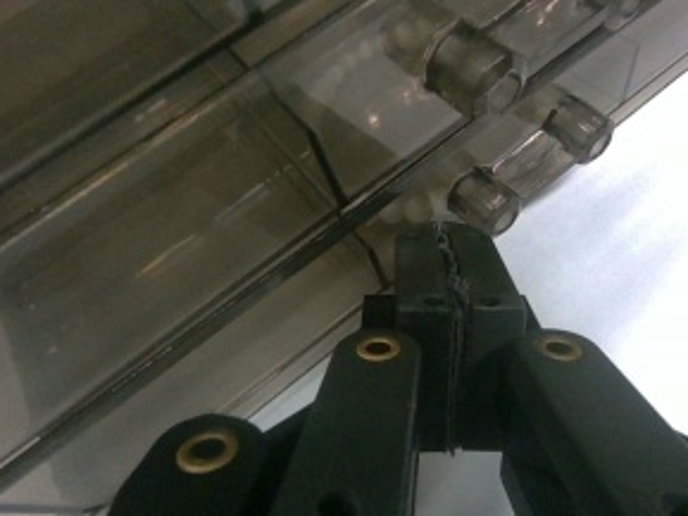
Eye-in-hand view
### Identify the one closer to the camera: the spot at (x=470, y=293) or the spot at (x=560, y=265).
spot at (x=470, y=293)

### Compare the depth of the spot at (x=560, y=136) and the spot at (x=453, y=322); which is closer to the camera?
spot at (x=453, y=322)

### Does the gap between the lens and the spot at (x=613, y=300) exceed 4.3 centimeters? True or false?
True.

